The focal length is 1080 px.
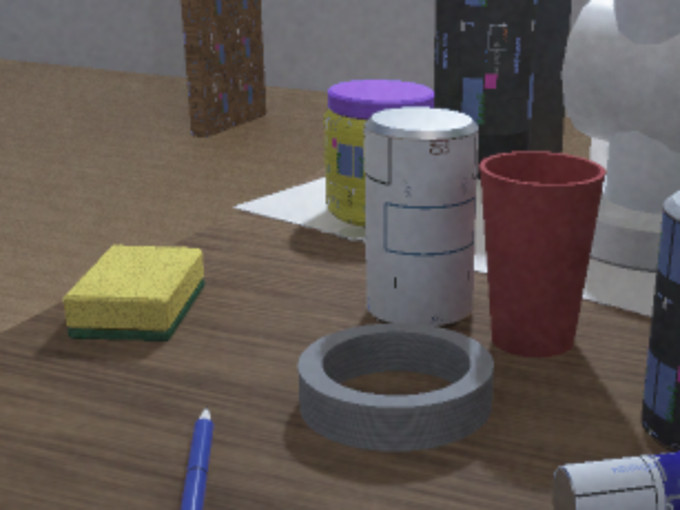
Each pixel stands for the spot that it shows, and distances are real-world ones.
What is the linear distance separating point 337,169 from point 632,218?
22.4 cm

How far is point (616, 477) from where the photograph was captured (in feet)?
1.399

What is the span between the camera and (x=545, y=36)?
285.6cm

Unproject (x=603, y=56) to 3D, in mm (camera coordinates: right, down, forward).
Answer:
(181, -137, 732)

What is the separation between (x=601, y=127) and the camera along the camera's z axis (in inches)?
29.96

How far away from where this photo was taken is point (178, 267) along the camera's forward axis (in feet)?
2.232

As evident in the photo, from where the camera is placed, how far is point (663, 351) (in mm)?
492

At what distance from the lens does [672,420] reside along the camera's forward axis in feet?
1.621

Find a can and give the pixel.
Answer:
[419, 216]

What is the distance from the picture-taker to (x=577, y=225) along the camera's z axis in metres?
0.577

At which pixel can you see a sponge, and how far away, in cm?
[136,293], 64.0 cm

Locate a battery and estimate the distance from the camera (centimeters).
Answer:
[632, 495], 42.3 centimeters

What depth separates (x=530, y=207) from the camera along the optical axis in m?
0.571

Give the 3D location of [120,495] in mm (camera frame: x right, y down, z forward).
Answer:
(-94, 106, 488)
